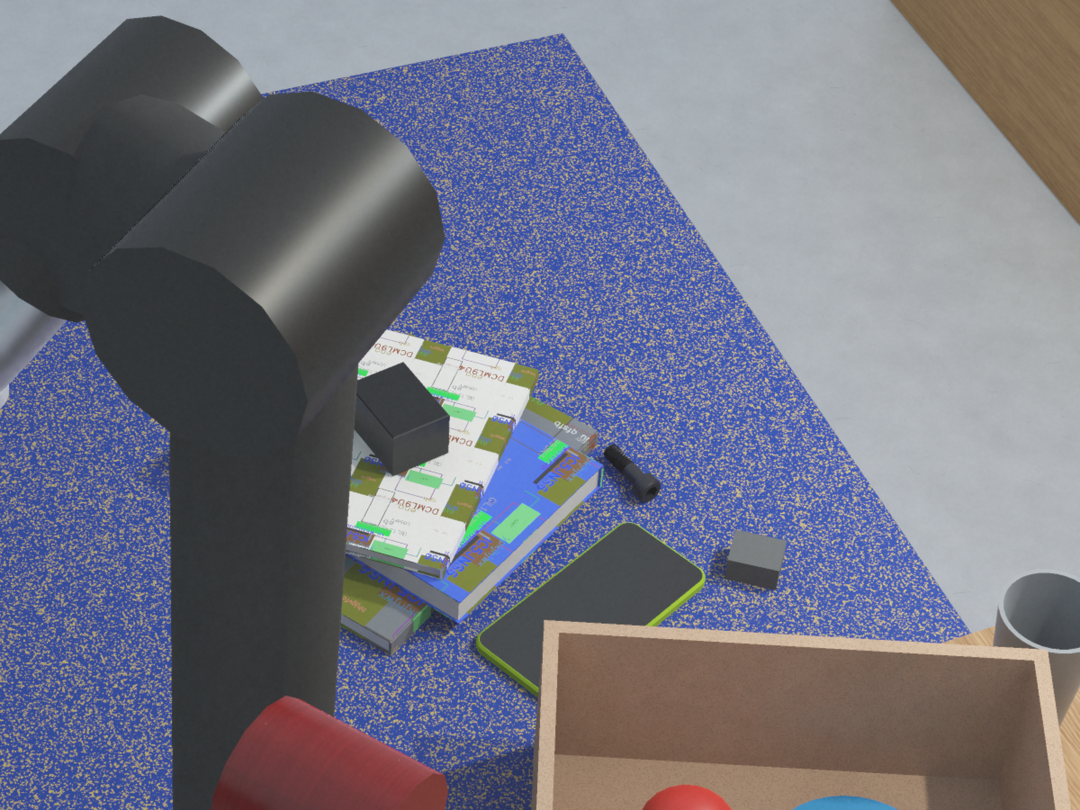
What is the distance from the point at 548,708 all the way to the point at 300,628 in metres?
0.36

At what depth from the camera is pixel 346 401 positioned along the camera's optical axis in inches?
39.48

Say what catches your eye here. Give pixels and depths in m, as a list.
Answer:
- bolt [634,474]: 1.705 m
- box [400,419]: 1.636 m

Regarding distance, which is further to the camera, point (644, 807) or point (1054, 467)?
point (1054, 467)

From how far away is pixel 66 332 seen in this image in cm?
179.8

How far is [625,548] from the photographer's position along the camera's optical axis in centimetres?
166.4

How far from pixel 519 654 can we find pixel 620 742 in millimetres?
99

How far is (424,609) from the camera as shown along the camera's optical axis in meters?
1.61

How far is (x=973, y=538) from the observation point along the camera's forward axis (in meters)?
2.92

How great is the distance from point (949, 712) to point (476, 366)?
427mm

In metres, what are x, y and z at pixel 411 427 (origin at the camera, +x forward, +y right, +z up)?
(1.631, -0.085, -0.015)

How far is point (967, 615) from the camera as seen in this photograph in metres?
2.83

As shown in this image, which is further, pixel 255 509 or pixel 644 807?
pixel 644 807

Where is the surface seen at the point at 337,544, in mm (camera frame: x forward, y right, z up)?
(1068, -87, -60)

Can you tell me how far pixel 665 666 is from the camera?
58.29 inches

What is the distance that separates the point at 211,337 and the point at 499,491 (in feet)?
2.44

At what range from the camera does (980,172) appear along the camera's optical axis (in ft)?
11.19

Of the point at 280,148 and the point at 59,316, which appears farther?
the point at 59,316
